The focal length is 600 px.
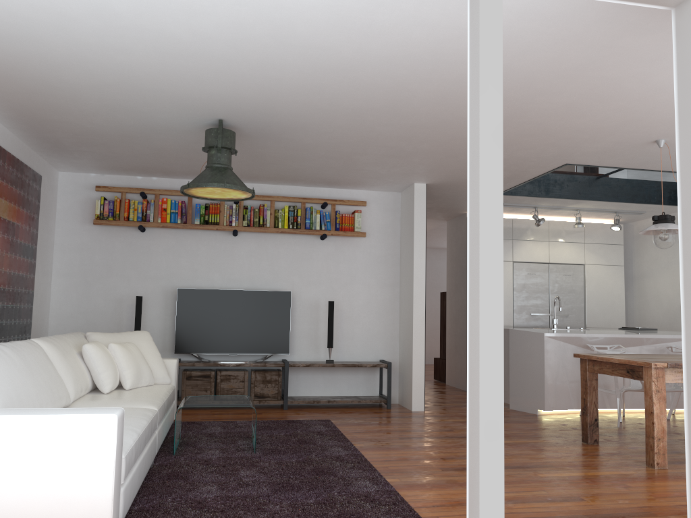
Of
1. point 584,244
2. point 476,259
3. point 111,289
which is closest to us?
point 476,259

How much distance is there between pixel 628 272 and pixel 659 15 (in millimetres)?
6920

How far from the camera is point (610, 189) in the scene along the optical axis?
24.6ft

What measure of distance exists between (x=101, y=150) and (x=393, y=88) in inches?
122

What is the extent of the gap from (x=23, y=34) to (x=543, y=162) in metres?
4.38

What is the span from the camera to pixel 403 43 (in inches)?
129

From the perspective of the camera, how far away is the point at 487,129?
6.76 ft

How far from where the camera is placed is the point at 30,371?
10.7 feet

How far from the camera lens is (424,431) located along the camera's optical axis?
5347 millimetres

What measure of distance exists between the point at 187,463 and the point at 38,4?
9.31 feet

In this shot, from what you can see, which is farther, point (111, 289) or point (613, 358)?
point (111, 289)

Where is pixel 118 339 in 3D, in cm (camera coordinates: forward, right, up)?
(503, -191, -68)

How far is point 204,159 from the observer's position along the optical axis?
5851 mm

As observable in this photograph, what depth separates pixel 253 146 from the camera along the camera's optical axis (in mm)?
5340

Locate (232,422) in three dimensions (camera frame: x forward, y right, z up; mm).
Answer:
(5472, -1033, -1496)

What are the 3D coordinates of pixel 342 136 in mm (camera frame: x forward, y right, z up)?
(5001, -25, 1024)

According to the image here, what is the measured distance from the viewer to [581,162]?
5.68 metres

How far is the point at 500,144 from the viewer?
207 cm

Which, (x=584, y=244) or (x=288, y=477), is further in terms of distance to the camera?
(x=584, y=244)

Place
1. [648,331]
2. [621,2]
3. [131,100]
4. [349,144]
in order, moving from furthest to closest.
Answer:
1. [648,331]
2. [349,144]
3. [131,100]
4. [621,2]

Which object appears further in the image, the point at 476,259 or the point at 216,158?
the point at 216,158

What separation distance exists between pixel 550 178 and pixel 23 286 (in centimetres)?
591

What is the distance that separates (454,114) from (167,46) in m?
2.08
